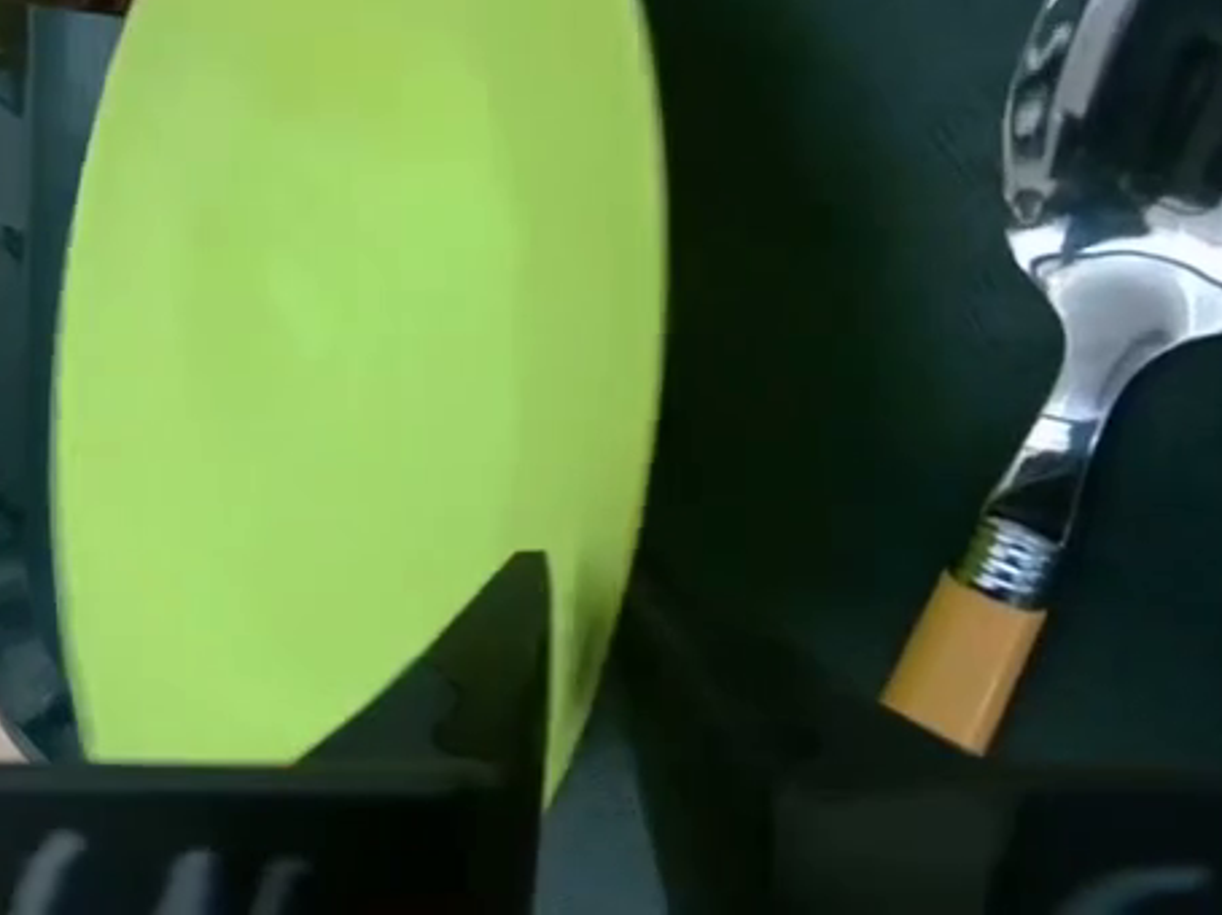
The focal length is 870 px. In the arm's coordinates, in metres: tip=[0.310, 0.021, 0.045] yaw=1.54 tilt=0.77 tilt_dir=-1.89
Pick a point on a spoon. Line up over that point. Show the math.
Spoon: pixel (1118, 133)
Where the gripper would land: (740, 515)
Gap right in the picture ≈ 0.046 m
Gap up in the picture ≈ 0.054 m
Picture right, in the arm's axes = (cos(yaw), sin(yaw)) = (cos(1.54), sin(1.54)) = (0.031, 1.000)
Picture up, in the arm's axes = (-sin(yaw), cos(yaw)) = (-1.000, 0.031)
Move = gap right × picture right + gap up × picture up = 0.046 × (0.031, 1.000) + 0.054 × (-1.000, 0.031) = (-0.053, 0.048) m
Goal = tip + move = (0.310, 0.021) + (-0.053, 0.048) = (0.257, 0.069) m
Distance to move = √((-0.053)² + 0.048²) = 0.072 m
Lined up to begin with (within 0.02 m)? 0.072 ≥ 0.02, so no
